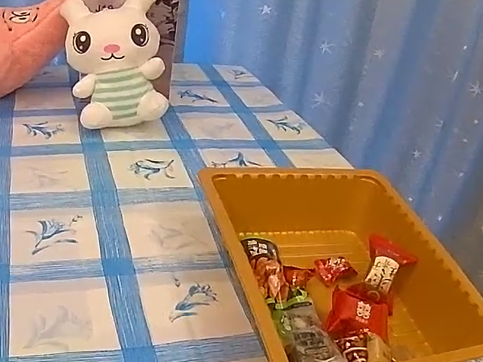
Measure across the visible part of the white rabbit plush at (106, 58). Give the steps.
True size ≈ 11.6 cm
Endpoints: (69, 64), (156, 52)
Size in pixels = sqrt((156 - 69)^2 + (64 - 52)^2) = 88 px
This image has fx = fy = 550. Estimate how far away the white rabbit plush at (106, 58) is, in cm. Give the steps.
Depth = focal length * true size / size in pixels = 550 * 11.6 / 88 = 72.5 cm
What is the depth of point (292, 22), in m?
0.938
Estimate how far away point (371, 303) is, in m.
0.464
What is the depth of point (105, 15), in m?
0.667
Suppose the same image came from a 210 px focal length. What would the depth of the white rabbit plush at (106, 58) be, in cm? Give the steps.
Depth = focal length * true size / size in pixels = 210 * 11.6 / 88 = 27.7 cm
